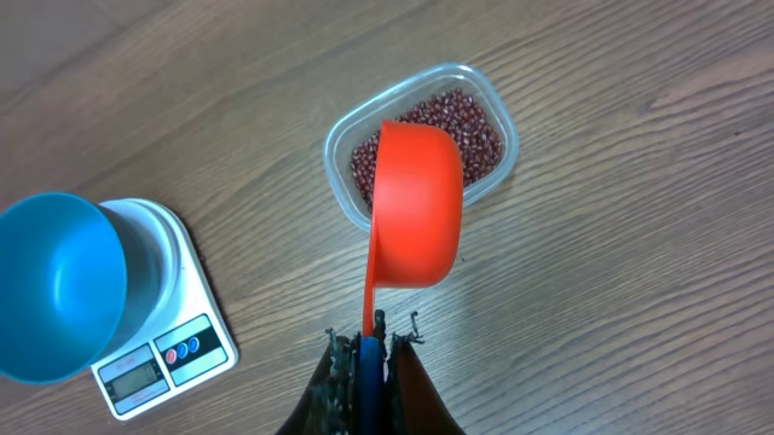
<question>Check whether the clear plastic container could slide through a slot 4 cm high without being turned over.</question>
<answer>no</answer>
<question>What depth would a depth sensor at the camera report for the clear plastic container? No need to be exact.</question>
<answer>36 cm</answer>
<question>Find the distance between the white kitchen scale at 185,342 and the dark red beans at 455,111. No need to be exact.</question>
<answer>36 cm</answer>
